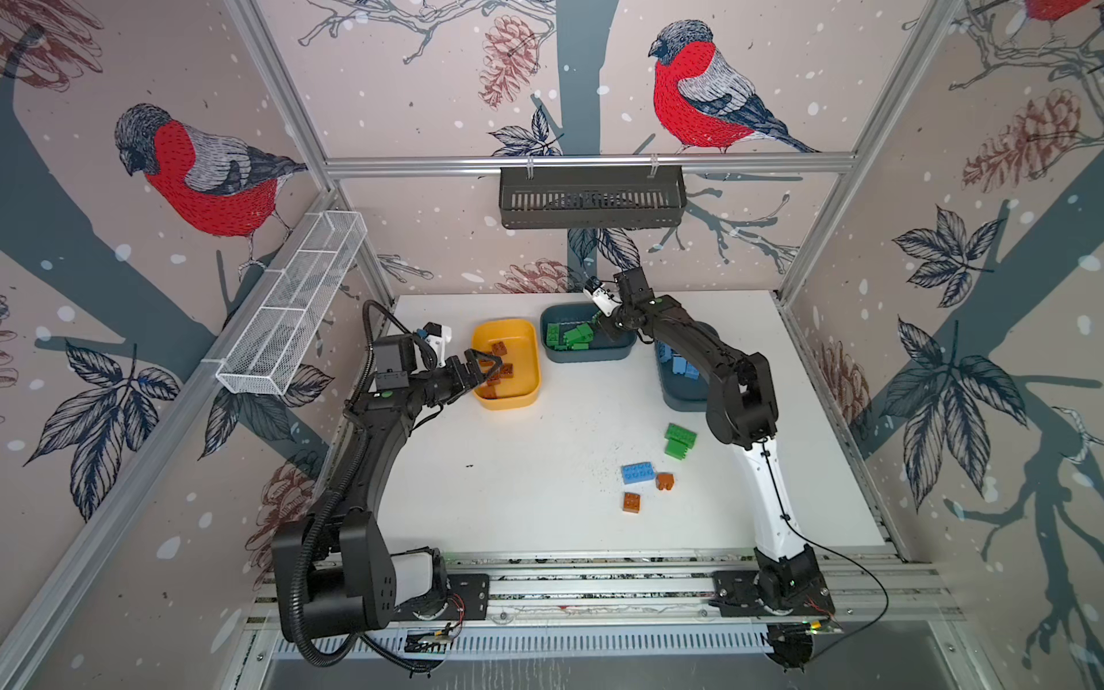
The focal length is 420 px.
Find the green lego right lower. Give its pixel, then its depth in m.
(675, 449), 0.926 m
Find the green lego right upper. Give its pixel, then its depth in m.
(679, 434), 0.942 m
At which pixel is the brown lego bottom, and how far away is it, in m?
(632, 502), 0.840 m
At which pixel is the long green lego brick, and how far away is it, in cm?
(553, 329), 114.4 cm
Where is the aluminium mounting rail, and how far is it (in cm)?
(591, 591), 76.3 cm
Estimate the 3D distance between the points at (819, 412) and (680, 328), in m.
0.53
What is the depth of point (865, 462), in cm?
95.4
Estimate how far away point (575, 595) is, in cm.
75.8
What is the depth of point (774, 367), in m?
1.08
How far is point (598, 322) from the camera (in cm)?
95.0
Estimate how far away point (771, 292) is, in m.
1.28
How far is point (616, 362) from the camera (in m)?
1.09
